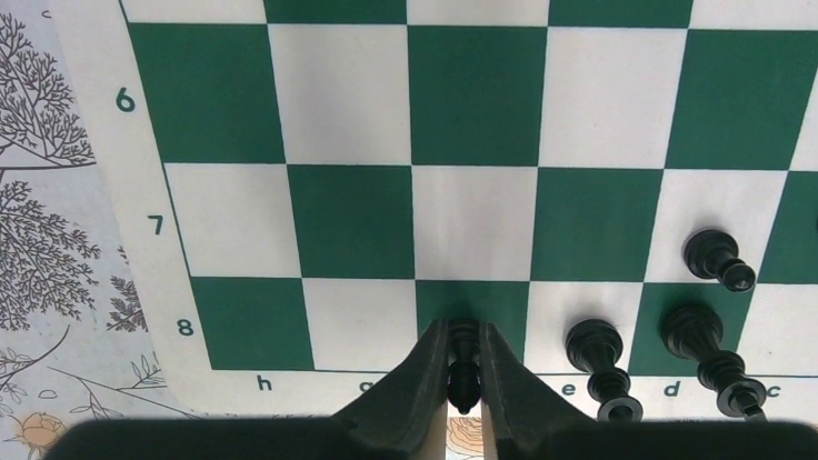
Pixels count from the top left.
required jaw opening for the small black pawn located at <711, 250> (millimetres) = 14
the small black pawn located at <711, 250> maximum length (millimetres) = 23
line length the chessboard located at <390, 166> to the small black pawn located at <711, 250> (millimetres) = 99
